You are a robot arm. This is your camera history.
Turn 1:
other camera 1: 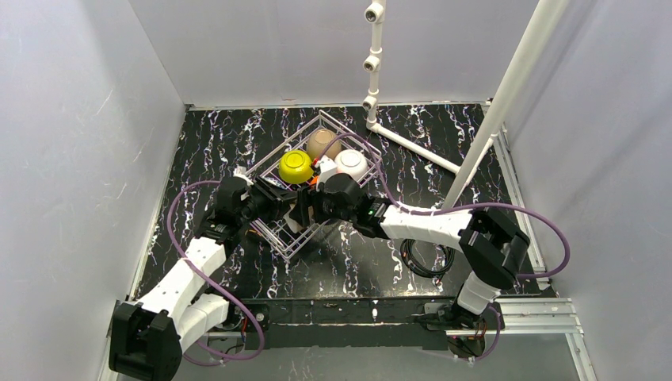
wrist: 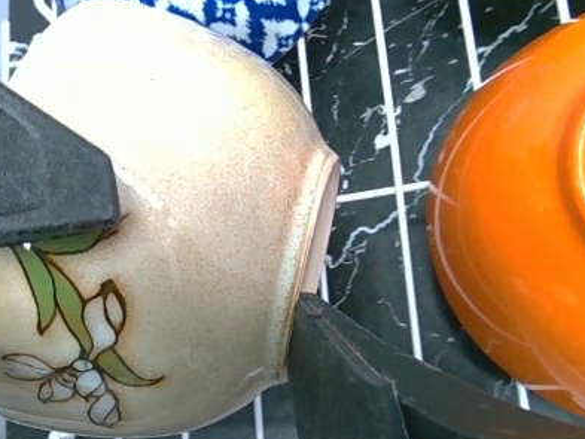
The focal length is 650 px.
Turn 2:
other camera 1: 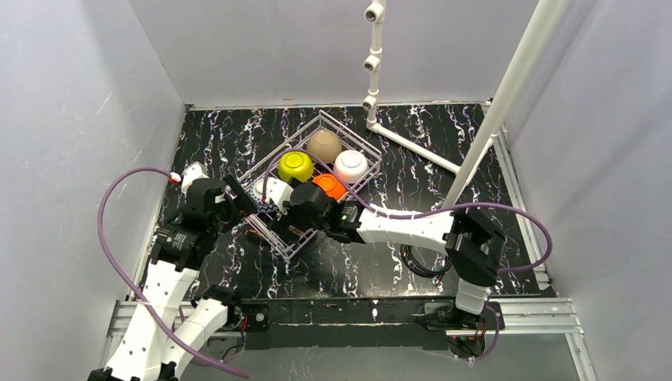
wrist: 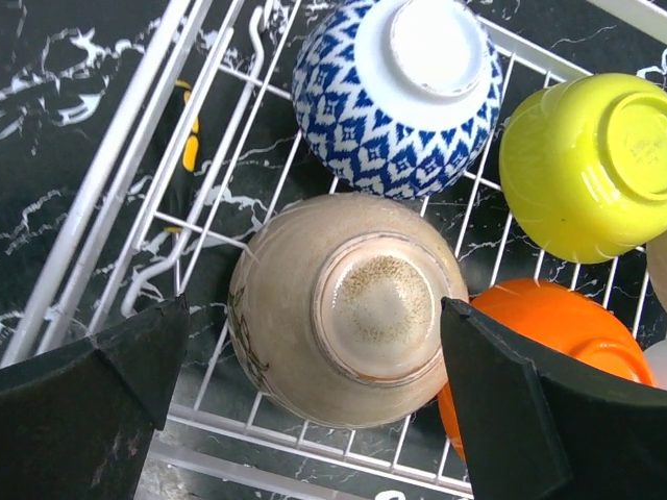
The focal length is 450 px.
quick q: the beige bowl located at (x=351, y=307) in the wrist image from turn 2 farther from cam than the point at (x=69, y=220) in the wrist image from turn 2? yes
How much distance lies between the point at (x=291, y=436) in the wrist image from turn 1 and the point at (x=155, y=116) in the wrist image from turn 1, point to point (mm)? 168 mm
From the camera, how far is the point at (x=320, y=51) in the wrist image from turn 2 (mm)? 215 mm
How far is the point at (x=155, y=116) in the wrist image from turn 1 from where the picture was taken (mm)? 125 mm
